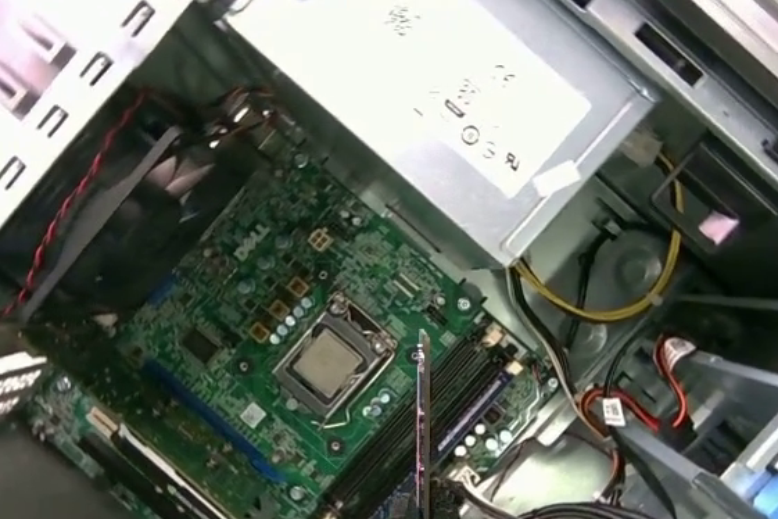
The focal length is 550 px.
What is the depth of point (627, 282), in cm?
34.2
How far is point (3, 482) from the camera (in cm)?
30.1
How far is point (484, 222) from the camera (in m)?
0.19
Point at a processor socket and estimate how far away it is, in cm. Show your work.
Position in the image: (346, 349)
Opposite edges: (298, 400), (371, 318)
Size in the image = sqrt((371 - 298)^2 + (400 - 318)^2) = 110 px
Real size: about 6.7 cm
Depth = focal length * real size / size in the image = 550 * 6.7 / 110 = 33.5 cm
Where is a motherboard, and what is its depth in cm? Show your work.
Position in the image: (241, 408)
Opposite edges: (114, 491), (441, 272)
Size in the image = sqrt((441 - 114)^2 + (491 - 272)^2) = 394 px
Real size: about 24.8 cm
Depth = focal length * real size / size in the image = 550 * 24.8 / 394 = 34.6 cm
